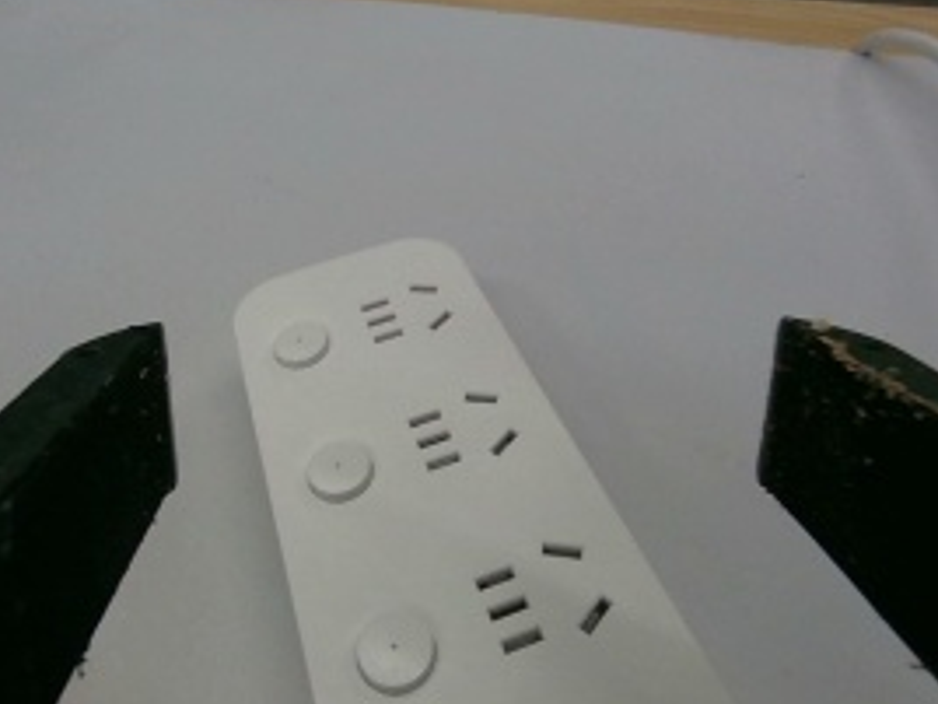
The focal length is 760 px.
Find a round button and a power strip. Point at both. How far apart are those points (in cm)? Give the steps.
Round button: at (397, 642), depth ≈ 13.8 cm
Power strip: at (477, 593), depth ≈ 14.4 cm
Offset in the image plane ≈ 1.7 cm
Depth offset = 14.4 − 13.8 = 0.6 cm
Straight-line distance = √(offset in the image plane² + depth offset²) = √(1.7² + 0.6²) = 1.8 cm
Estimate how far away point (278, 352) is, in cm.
19.6
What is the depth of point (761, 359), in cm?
21.4
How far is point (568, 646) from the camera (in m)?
0.14
